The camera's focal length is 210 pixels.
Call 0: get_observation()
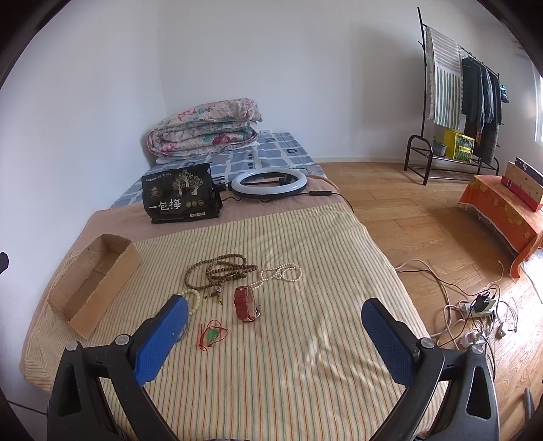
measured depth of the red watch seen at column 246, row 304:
28.9 cm
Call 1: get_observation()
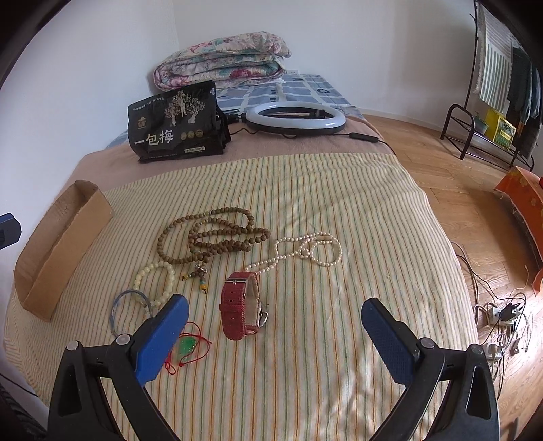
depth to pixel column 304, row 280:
21.1 cm
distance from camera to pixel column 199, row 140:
36.1 cm
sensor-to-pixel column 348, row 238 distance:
24.1 cm
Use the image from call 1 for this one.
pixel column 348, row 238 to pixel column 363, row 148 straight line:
25.4 cm
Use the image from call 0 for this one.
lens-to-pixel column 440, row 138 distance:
139.5 cm
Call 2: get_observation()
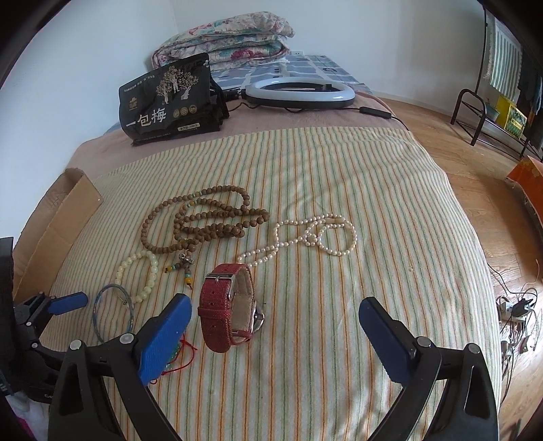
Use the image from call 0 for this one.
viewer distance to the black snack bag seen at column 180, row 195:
54.1 cm
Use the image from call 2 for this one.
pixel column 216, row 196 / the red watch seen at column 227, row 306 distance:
14.8 cm
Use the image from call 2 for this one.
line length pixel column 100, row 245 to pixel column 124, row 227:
4.7 cm
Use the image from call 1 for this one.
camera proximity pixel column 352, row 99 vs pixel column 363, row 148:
Pixel column 363, row 148
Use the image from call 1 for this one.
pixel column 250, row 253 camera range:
23.6 cm
